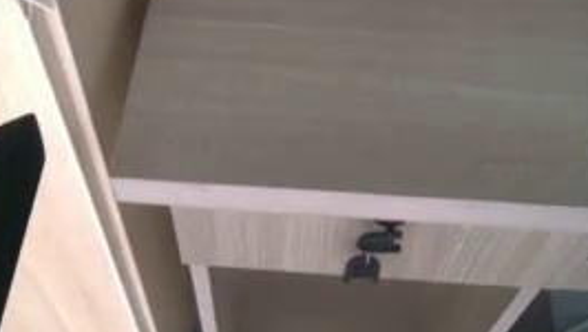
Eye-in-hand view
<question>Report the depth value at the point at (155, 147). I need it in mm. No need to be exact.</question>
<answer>449 mm.</answer>
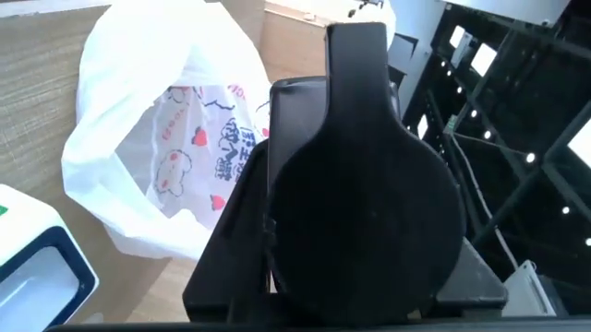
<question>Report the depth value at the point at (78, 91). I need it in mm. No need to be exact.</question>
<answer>250 mm.</answer>
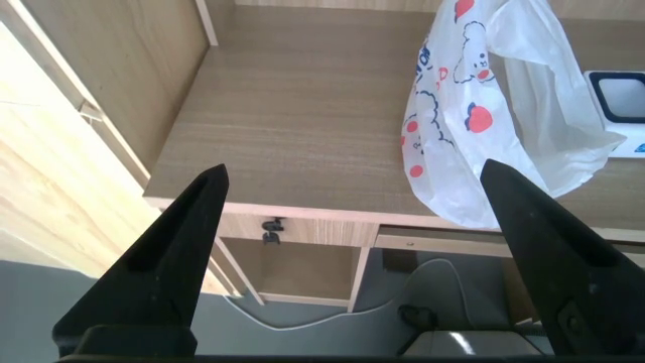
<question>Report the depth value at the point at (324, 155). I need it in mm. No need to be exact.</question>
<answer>474 mm.</answer>
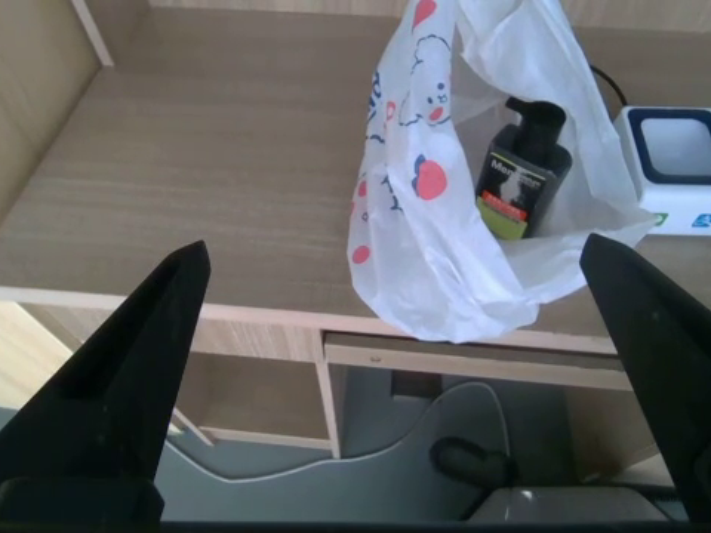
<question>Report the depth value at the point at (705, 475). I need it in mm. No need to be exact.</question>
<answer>84 mm.</answer>
